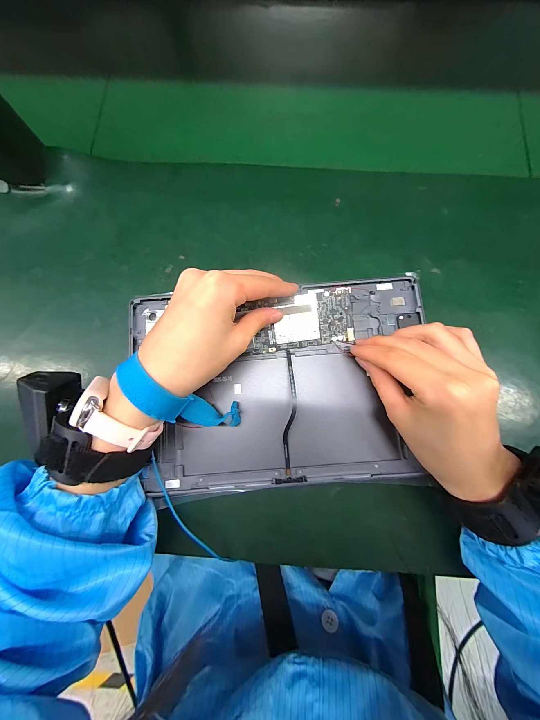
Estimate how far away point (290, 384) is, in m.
0.203
